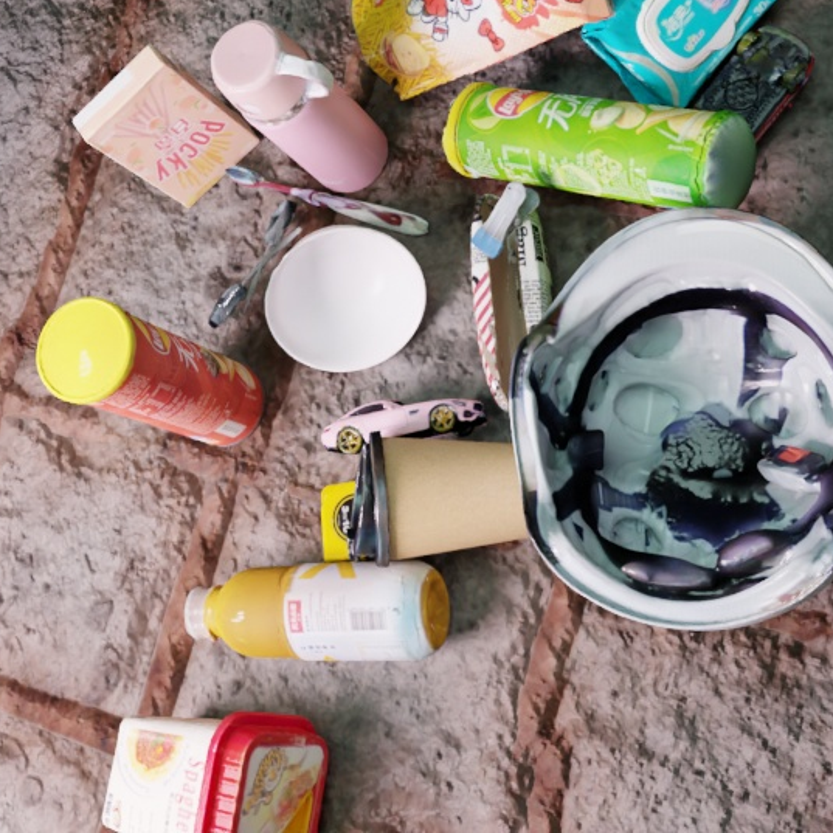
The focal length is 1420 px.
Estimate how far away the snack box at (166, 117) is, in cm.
111.7
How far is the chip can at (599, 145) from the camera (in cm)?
99.5
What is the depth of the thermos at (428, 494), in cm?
97.1
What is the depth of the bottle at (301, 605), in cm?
100.9
